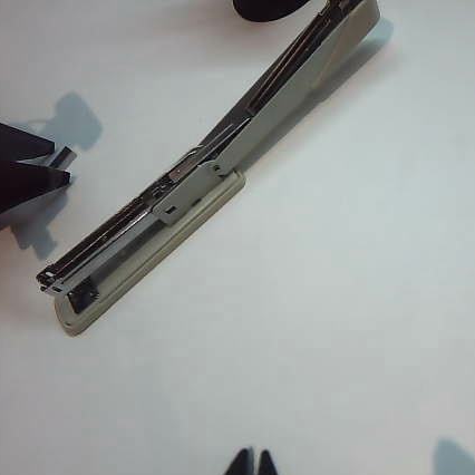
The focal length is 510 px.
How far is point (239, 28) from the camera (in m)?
0.41
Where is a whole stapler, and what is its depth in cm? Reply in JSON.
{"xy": [106, 264], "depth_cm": 34.7}
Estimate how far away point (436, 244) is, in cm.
27.3
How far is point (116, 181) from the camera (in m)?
0.40
